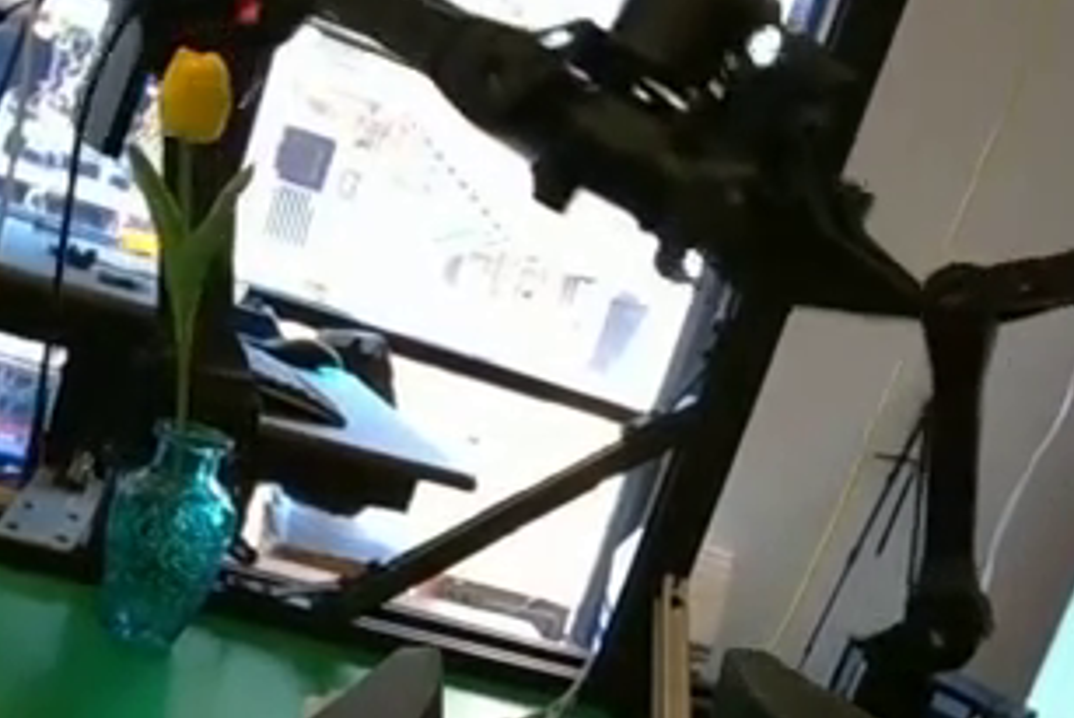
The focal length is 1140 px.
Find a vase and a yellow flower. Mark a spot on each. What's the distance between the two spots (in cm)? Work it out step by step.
Vase: at (173, 520), depth ≈ 70.5 cm
Yellow flower: at (197, 82), depth ≈ 68.2 cm
Gap across the image ≈ 26.5 cm
Depth gap = 70.5 - 68.2 = 2.3 cm
Distance = √(gap across the image² + depth gap²) = √(26.5² + 2.3²) = 26.6 cm
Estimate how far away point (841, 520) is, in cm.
351.2
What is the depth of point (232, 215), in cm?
69.3
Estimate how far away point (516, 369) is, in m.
3.51
